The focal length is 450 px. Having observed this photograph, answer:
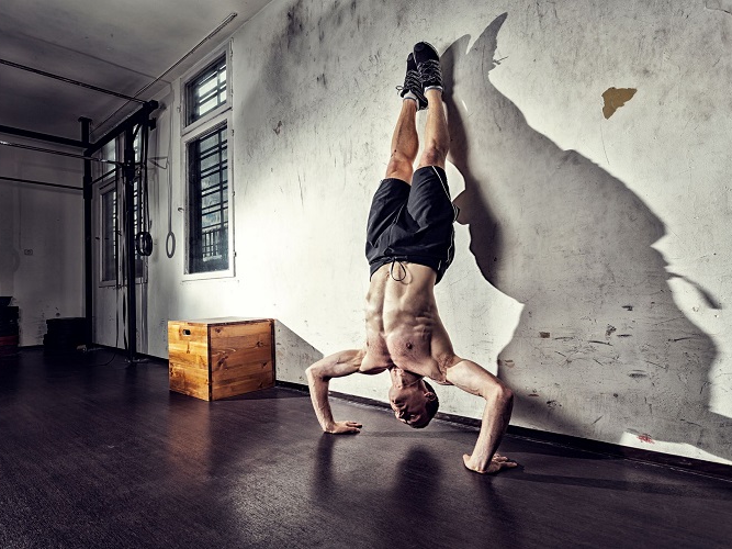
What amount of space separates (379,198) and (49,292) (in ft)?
22.7

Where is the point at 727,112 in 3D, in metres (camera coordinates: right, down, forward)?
(1.47, -0.66, 1.89)

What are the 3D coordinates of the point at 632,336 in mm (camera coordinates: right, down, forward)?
(1210, 282, 2090)

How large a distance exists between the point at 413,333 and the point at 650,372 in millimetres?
1054

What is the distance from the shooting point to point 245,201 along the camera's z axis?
14.2 feet

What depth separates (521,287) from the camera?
2430 mm

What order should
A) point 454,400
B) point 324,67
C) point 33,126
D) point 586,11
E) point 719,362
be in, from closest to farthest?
1. point 719,362
2. point 586,11
3. point 454,400
4. point 324,67
5. point 33,126

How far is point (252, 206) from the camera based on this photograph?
4222 millimetres

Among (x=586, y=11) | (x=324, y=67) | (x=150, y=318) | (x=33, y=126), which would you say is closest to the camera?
(x=586, y=11)

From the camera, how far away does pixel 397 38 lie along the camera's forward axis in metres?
3.06

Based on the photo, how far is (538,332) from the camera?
2367 mm

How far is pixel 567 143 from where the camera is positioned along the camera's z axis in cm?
228

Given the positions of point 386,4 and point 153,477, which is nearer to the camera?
point 153,477

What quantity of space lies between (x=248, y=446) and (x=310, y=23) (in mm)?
3278

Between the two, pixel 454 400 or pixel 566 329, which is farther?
pixel 454 400

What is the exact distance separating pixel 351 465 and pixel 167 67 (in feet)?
16.6

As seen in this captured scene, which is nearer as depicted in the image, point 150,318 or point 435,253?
point 435,253

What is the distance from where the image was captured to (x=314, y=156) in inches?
142

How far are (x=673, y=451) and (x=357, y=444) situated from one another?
1.41m

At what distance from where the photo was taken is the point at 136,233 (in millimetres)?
6030

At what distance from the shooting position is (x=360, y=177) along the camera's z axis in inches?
127

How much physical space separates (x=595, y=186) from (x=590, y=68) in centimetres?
58

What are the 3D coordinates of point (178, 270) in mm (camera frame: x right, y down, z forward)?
(-2198, -45, 5203)
